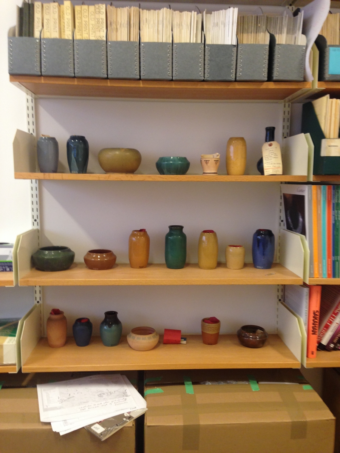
Calculate the distance from the tan ceramic vase @ (236, 156) to the olive green ceramic bowl @ (119, 160). Round it.

0.4 m

what's the real distance the teal green jar vase @ (175, 247) to the spot at pixel (115, 12)
Round it.

0.7 m

Estimate the real-world distance between the book @ (313, 320) and the dark green ceramic bowl @ (53, 258). Round it.

0.8 m

How far does the olive green ceramic bowl @ (119, 160) lie from the point of view of this shot? Round it.

1.5 m

